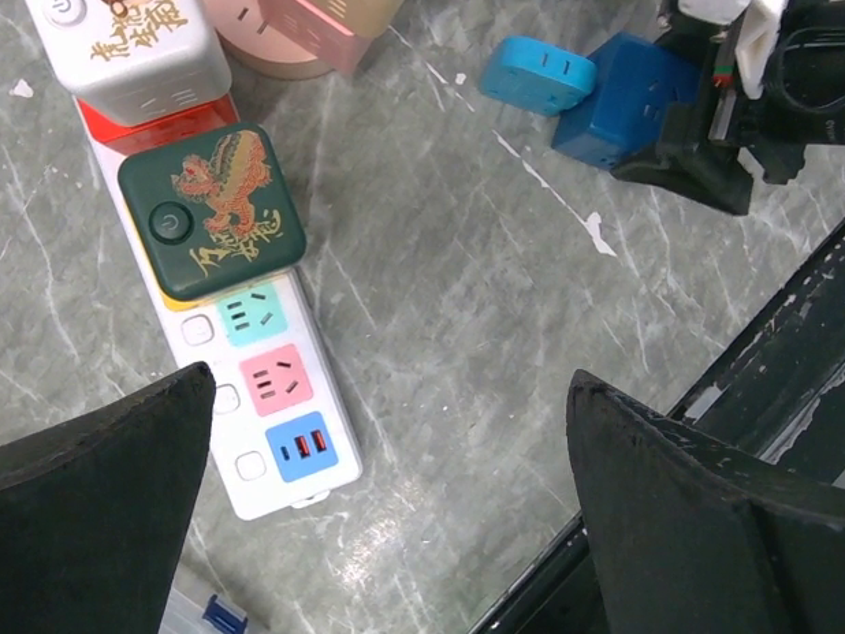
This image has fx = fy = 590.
(1) Give the straight-line distance between the pink power strip located at (293,15) and the tool tip. Use centimeters. Number only.
Solution: 21.8
(2) How far to go forward till I'm level with the dark green cube plug in centimeters? Number only.
Solution: 8.9
(3) Depth of the white power strip located at (285,450) from the viewer in centimeters? Number only.
Solution: 34.4
(4) To center the gripper on the white power strip located at (285,450), go left or right?
Solution: left
(5) Does the dark green cube plug lie left or right of the jaws?
Solution: left
